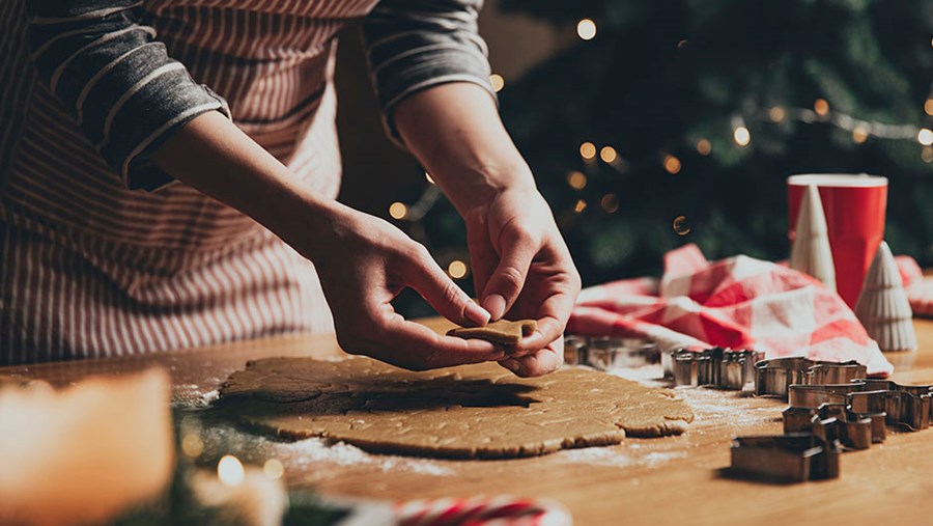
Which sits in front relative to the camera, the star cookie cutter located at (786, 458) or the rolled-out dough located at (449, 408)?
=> The star cookie cutter
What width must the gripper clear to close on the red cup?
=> Approx. 0.3 ft
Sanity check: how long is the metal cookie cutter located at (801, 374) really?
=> Approx. 0.3 ft
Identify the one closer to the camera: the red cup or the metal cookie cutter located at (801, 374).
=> The metal cookie cutter
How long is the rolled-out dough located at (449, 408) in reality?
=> Approx. 1.2 ft
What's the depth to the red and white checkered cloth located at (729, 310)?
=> Approx. 4.9 ft
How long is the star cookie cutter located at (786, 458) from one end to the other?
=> Approx. 0.2 ft
